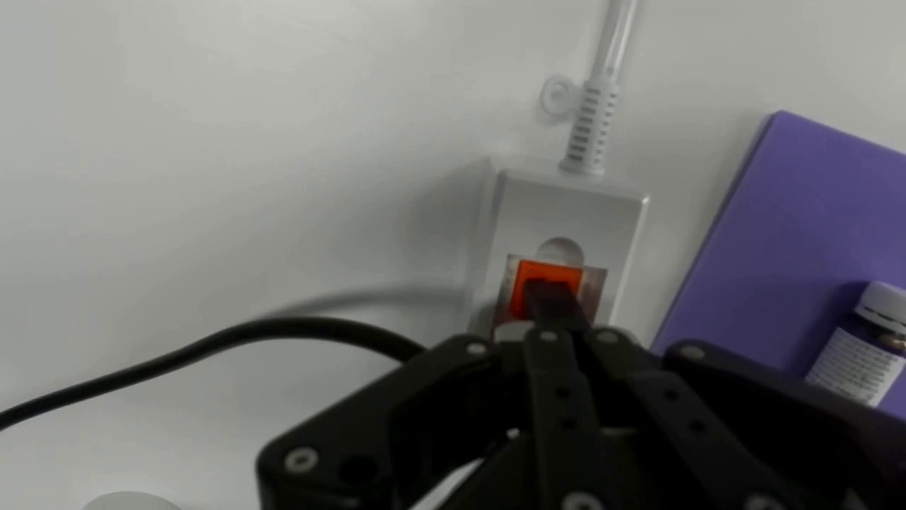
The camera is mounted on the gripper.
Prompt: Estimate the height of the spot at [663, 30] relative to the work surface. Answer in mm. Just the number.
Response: 0

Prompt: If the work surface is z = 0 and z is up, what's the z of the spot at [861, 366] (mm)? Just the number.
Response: 22

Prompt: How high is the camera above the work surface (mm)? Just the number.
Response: 200

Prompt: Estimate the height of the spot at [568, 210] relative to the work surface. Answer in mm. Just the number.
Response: 39

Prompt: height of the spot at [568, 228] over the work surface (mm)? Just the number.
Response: 39

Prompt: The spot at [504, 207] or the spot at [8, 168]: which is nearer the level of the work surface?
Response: spot at [8, 168]

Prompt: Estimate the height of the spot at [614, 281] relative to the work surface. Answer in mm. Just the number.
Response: 40

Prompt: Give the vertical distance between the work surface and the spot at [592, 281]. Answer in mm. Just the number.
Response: 40

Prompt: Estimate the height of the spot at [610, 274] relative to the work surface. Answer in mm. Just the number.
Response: 39

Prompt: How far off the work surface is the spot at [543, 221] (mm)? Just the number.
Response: 39

